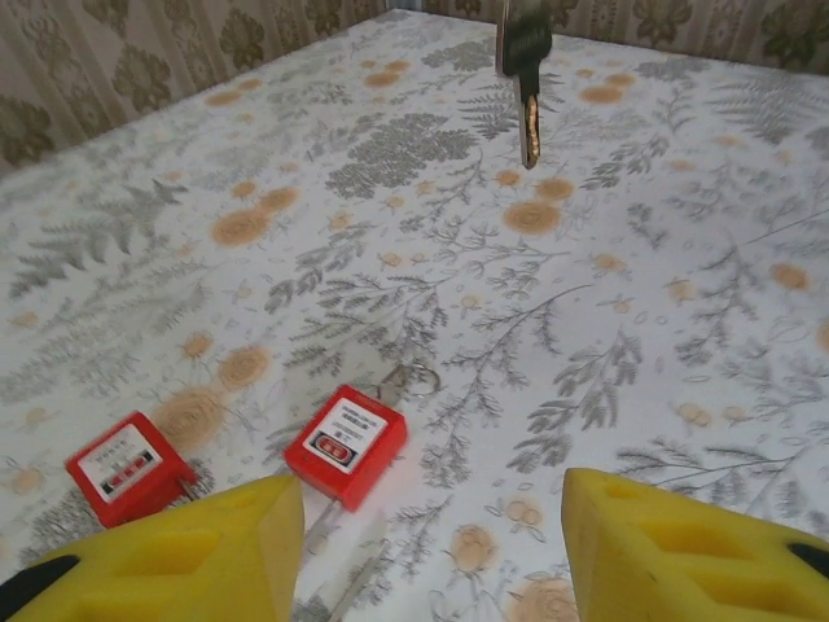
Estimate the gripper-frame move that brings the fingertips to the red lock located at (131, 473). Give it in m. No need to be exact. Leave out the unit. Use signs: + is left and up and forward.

[0.13, -0.09, 0.10]

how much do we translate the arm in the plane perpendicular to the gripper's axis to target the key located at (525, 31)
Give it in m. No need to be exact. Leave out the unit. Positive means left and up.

[-0.03, 0.08]

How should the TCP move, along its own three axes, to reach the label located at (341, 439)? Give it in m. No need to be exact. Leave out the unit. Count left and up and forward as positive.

[0.04, -0.08, 0.11]

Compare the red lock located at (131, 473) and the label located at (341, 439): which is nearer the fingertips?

label

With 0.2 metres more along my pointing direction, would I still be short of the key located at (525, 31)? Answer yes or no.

no

